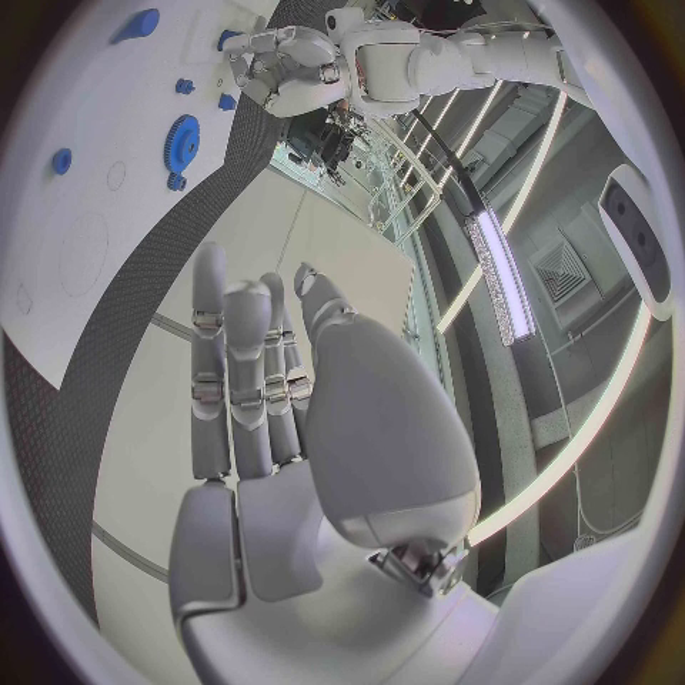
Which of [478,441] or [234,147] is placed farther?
[478,441]

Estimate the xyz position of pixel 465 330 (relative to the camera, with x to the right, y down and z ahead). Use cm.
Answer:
(159.0, -12.0, 203.9)

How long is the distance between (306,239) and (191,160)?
3.513ft

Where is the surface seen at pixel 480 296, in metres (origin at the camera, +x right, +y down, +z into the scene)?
(1.685, -0.435, 1.853)

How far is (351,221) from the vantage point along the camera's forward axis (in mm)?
1231

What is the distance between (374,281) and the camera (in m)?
1.279

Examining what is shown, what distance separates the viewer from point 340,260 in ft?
4.016

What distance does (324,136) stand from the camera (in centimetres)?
138.0

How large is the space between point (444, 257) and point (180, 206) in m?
3.155

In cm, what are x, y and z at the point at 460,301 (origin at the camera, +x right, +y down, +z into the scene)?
(114.3, -30.0, 153.9)

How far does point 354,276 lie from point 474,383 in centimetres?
169.9

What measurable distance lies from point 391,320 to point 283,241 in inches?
33.33

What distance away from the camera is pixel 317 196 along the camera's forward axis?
1164mm

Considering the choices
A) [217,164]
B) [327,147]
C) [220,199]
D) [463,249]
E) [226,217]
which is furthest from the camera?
[463,249]

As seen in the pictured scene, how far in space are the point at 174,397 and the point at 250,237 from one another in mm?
865

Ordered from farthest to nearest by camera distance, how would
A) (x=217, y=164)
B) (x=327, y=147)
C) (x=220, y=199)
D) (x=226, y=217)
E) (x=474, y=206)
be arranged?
1. (x=327, y=147)
2. (x=226, y=217)
3. (x=474, y=206)
4. (x=220, y=199)
5. (x=217, y=164)

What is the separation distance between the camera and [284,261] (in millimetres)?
1152

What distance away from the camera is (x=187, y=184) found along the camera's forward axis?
20.3 cm

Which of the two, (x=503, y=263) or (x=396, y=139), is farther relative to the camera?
(x=396, y=139)

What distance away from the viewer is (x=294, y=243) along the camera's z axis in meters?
1.165

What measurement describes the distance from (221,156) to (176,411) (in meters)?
0.901

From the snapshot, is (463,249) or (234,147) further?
(463,249)

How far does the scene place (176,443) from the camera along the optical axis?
0.706 metres
